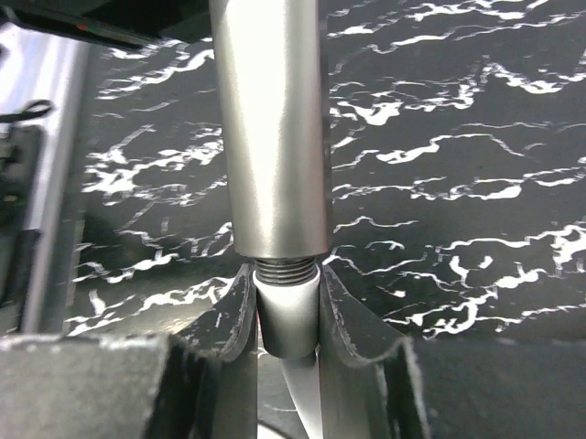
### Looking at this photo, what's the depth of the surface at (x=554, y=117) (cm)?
31.1 cm

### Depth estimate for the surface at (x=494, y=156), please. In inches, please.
11.8 in

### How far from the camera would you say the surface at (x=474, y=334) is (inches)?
9.4 in

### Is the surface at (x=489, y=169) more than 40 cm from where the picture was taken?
No

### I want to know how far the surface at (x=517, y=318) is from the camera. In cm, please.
24.1 cm

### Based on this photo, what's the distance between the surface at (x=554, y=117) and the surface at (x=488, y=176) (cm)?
9.0 cm

